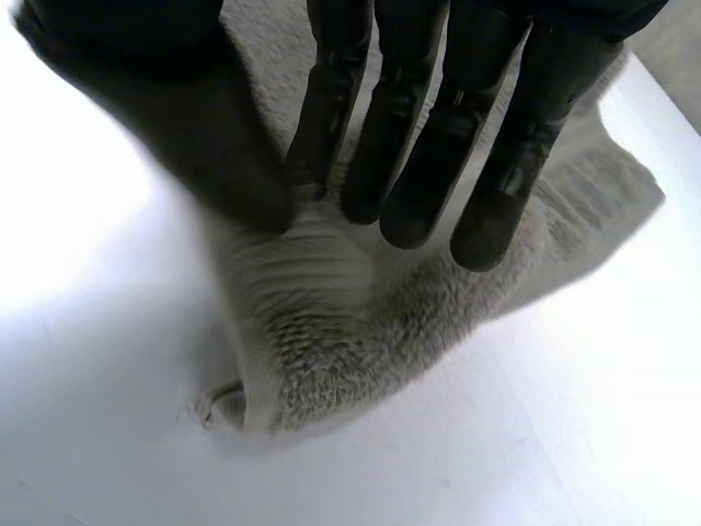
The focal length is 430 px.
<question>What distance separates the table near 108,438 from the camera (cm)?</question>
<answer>12.6</answer>
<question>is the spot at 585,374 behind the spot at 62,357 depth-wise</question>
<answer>yes</answer>
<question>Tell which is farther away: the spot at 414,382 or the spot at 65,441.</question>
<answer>spot at 414,382</answer>
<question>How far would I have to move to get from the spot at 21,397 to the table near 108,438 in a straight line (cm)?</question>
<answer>2.7</answer>
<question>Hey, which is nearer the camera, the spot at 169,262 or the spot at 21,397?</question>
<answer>spot at 21,397</answer>
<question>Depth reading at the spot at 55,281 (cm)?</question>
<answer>14.0</answer>
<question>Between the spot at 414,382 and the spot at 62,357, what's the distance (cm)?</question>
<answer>11.9</answer>
